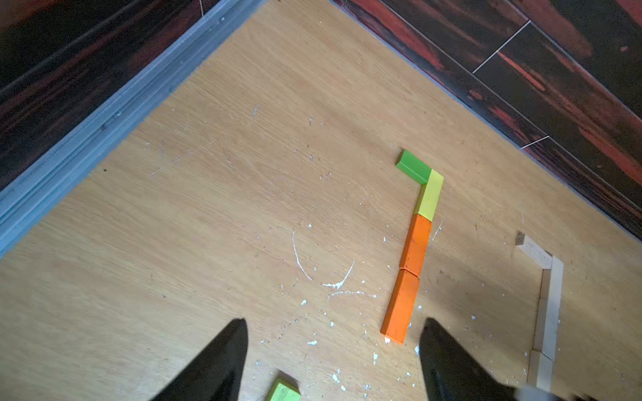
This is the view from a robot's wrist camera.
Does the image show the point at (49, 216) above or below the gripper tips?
The point at (49, 216) appears above the gripper tips in the image.

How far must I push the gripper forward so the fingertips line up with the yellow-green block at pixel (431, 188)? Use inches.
Something like 11.7in.

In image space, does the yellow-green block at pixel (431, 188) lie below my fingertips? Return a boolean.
False.

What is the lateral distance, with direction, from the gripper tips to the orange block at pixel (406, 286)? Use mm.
About 113mm to the right, I think.

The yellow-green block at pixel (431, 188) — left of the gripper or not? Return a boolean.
False

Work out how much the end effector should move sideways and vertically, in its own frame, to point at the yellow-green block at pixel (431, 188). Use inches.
Move 7.0in to the right and 2.7in down.

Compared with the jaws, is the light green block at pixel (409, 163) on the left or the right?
Hmm, right.

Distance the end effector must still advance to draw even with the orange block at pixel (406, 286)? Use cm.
About 17.8cm, forward only.

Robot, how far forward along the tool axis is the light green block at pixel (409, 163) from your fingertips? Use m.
About 0.313m along the axis.

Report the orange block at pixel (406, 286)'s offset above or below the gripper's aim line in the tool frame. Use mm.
It's 161mm down.

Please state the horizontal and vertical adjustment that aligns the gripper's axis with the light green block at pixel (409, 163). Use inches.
You'd move 5.5in to the right and 1.2in down.

